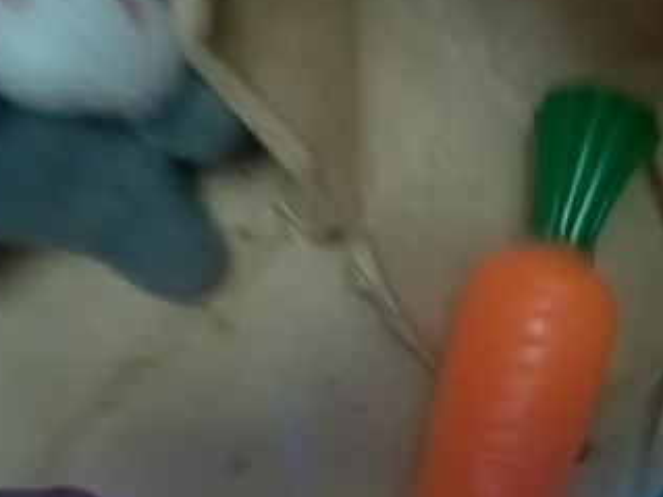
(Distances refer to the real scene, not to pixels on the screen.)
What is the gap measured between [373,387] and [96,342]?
0.173 feet

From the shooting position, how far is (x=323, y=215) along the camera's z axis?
0.439 feet

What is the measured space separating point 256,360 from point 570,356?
0.058 metres

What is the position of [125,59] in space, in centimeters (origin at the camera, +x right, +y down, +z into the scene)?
(-2.9, -2.7, 9.9)

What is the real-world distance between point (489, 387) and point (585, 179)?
4.3cm

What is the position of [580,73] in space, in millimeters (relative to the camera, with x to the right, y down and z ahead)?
(52, -37, 142)

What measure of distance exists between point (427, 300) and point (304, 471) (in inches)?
1.62

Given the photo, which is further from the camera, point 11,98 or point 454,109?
point 454,109

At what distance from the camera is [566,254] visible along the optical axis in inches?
4.71

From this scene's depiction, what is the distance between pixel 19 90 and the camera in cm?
9.5

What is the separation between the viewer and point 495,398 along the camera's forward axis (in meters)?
0.112

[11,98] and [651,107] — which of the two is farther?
[651,107]

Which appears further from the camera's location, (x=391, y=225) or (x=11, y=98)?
(x=391, y=225)

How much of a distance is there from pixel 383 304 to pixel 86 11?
73mm

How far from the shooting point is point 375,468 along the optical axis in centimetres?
13.2

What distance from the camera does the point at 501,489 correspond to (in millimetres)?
110

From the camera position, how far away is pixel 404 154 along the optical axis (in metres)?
0.141

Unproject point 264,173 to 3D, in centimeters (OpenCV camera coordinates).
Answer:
(-1.3, -1.4, 13.3)

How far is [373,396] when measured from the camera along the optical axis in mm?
134

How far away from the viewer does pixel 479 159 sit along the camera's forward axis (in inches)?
5.63

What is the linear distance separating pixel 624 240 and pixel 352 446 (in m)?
0.070
